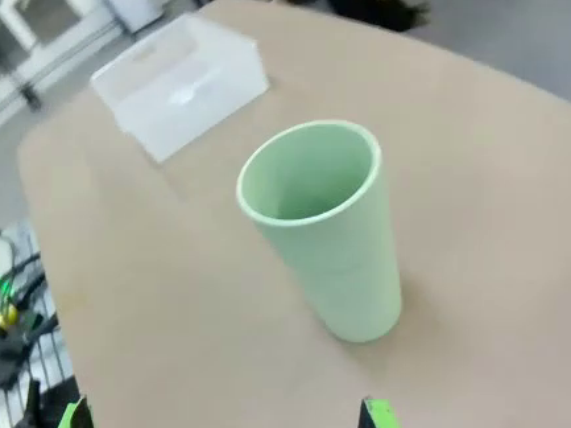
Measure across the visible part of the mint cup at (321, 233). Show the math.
Real size ≈ 7.3 cm
Edges: (269, 242), (389, 223)
Size in pixels = sqrt((389 - 269)^2 + (242 - 223)^2) = 121 px
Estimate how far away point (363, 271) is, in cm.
28.5
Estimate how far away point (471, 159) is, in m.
0.418
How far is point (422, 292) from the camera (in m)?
0.365
